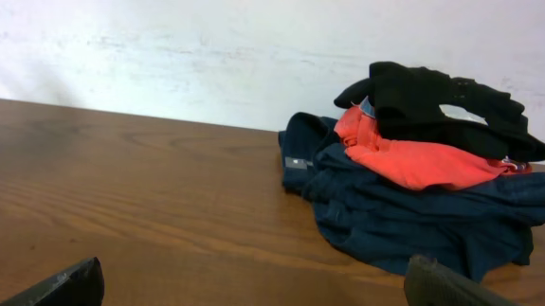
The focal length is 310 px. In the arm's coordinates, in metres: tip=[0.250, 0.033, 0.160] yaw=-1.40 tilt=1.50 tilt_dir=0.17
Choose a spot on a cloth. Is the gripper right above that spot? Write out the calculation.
Cloth: at (419, 165)
Spot straight below the gripper: below the picture
Gap right in the picture: about 0.179 m
Gap up in the picture: about 0.224 m
Picture right, in the arm's axes = (cos(yaw), sin(yaw)) = (cos(-1.40), sin(-1.40)) = (0.170, -0.985)
Picture up, in the arm's axes = (-sin(yaw), cos(yaw)) = (0.985, 0.170)
Move = gap right * picture right + gap up * picture up = 0.179 * (0.170, -0.985) + 0.224 * (0.985, 0.170) = (0.251, -0.138) m
Goal = tip + move = (0.250, 0.033) + (0.251, -0.138) = (0.501, -0.105) m
Length of the move = sqrt(0.251^2 + (-0.138)^2) = 0.286 m
Lined up (within 0.02 m)? 0.286 >= 0.02, so no
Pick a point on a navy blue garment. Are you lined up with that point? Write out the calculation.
Navy blue garment: at (385, 222)
Spot straight below the gripper: below the picture
Gap right in the picture: about 0.152 m
Gap up in the picture: about 0.208 m
Picture right, in the arm's axes = (cos(yaw), sin(yaw)) = (cos(-1.40), sin(-1.40)) = (0.170, -0.985)
Picture up, in the arm's axes = (-sin(yaw), cos(yaw)) = (0.985, 0.170)
Move = gap right * picture right + gap up * picture up = 0.152 * (0.170, -0.985) + 0.208 * (0.985, 0.170) = (0.231, -0.114) m
Goal = tip + move = (0.250, 0.033) + (0.231, -0.114) = (0.481, -0.081) m
Length of the move = sqrt(0.231^2 + (-0.114)^2) = 0.258 m
Lined up (within 0.02 m)? 0.258 >= 0.02, so no
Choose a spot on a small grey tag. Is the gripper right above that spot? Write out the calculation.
Small grey tag: at (297, 164)
Spot straight below the gripper: below the picture
Gap right in the picture: about 0.064 m
Gap up in the picture: about 0.311 m
Picture right, in the arm's axes = (cos(yaw), sin(yaw)) = (cos(-1.40), sin(-1.40)) = (0.170, -0.985)
Picture up, in the arm's axes = (-sin(yaw), cos(yaw)) = (0.985, 0.170)
Move = gap right * picture right + gap up * picture up = 0.064 * (0.170, -0.985) + 0.311 * (0.985, 0.170) = (0.317, -0.010) m
Goal = tip + move = (0.250, 0.033) + (0.317, -0.010) = (0.567, 0.023) m
Length of the move = sqrt(0.317^2 + (-0.010)^2) = 0.317 m
Lined up (within 0.02 m)? 0.317 >= 0.02, so no
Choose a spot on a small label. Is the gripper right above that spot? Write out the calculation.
Small label: at (453, 112)
Spot straight below the gripper: below the picture
Gap right in the picture: about 0.231 m
Gap up in the picture: about 0.276 m
Picture right, in the arm's axes = (cos(yaw), sin(yaw)) = (cos(-1.40), sin(-1.40)) = (0.170, -0.985)
Picture up, in the arm's axes = (-sin(yaw), cos(yaw)) = (0.985, 0.170)
Move = gap right * picture right + gap up * picture up = 0.231 * (0.170, -0.985) + 0.276 * (0.985, 0.170) = (0.311, -0.181) m
Goal = tip + move = (0.250, 0.033) + (0.311, -0.181) = (0.561, -0.148) m
Length of the move = sqrt(0.311^2 + (-0.181)^2) = 0.360 m
Lined up (within 0.02 m)? 0.360 >= 0.02, so no
